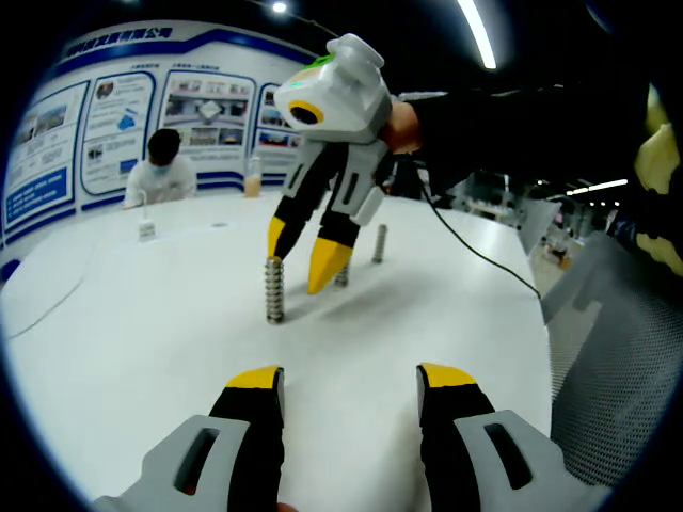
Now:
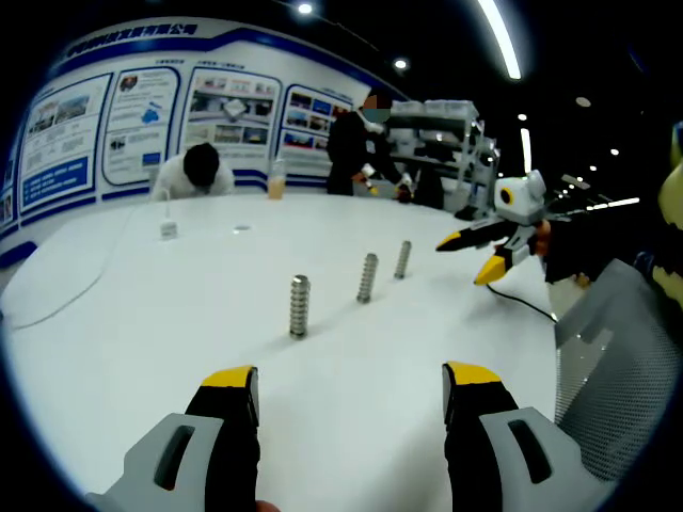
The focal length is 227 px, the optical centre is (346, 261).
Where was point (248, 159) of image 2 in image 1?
[224, 161]
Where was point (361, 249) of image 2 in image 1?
hidden
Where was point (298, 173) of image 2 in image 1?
[274, 172]
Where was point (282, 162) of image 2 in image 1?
[257, 160]
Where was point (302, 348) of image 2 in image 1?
[280, 333]
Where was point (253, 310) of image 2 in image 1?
[230, 300]
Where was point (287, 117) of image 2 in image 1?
[262, 117]
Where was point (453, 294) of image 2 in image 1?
[433, 275]
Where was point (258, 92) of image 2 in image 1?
[233, 92]
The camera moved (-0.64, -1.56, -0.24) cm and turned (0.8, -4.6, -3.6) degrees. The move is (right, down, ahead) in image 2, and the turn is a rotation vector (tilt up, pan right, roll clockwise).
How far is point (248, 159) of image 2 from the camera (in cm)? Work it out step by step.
Match in image 1: (224, 161)
Lens distortion: too large to triangulate
Estimated depth ≈ 189.3 cm
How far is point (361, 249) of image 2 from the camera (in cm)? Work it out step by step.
Match in image 1: hidden, so can't triangulate
Estimated depth ≈ 44.7 cm
